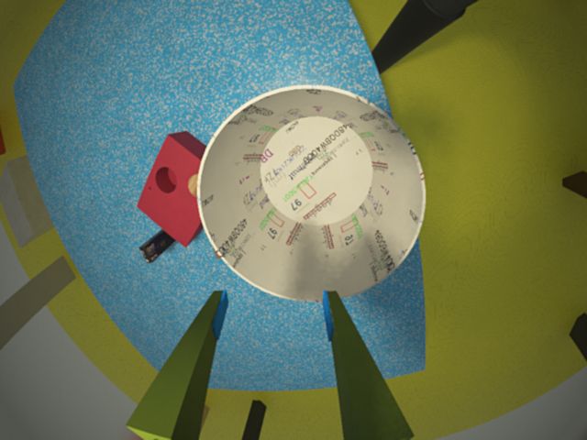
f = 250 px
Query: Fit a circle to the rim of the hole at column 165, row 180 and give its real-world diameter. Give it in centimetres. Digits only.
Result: 4.8
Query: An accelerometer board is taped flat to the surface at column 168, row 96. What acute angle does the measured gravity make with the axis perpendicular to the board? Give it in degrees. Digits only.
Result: 0
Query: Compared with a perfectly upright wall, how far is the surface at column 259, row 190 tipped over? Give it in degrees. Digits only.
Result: 13
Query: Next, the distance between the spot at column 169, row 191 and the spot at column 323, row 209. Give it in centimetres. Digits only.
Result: 28.0
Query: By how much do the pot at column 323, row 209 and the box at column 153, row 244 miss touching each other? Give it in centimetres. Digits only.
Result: 19.3
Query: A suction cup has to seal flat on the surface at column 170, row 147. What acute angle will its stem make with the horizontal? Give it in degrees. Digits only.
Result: 90
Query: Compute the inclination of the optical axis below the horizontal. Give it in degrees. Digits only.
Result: 65
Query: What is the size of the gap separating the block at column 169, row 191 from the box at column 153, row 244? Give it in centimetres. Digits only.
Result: 1.7
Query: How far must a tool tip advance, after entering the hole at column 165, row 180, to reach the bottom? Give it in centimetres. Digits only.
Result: 4.2
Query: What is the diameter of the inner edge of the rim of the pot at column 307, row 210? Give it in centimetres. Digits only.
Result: 24.6
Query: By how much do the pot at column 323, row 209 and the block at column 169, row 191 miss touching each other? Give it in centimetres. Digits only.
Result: 2.3
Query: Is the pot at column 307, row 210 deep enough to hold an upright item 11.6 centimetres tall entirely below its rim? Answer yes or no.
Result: yes
